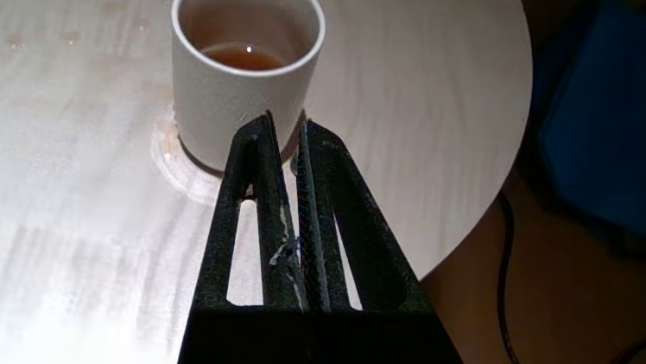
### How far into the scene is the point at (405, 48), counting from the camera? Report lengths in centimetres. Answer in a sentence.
The estimated depth of the point at (405, 48) from the camera is 40.7 centimetres.

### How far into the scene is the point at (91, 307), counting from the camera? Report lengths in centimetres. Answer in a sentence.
The estimated depth of the point at (91, 307) from the camera is 27.7 centimetres.

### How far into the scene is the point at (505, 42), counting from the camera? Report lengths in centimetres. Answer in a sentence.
The estimated depth of the point at (505, 42) from the camera is 42.8 centimetres.

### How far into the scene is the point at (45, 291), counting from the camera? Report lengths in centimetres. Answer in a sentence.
The estimated depth of the point at (45, 291) from the camera is 27.6 centimetres.

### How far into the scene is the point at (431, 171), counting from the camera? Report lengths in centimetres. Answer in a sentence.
The estimated depth of the point at (431, 171) from the camera is 35.5 centimetres.

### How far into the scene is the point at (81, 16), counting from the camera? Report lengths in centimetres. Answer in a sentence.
The estimated depth of the point at (81, 16) from the camera is 36.8 centimetres.

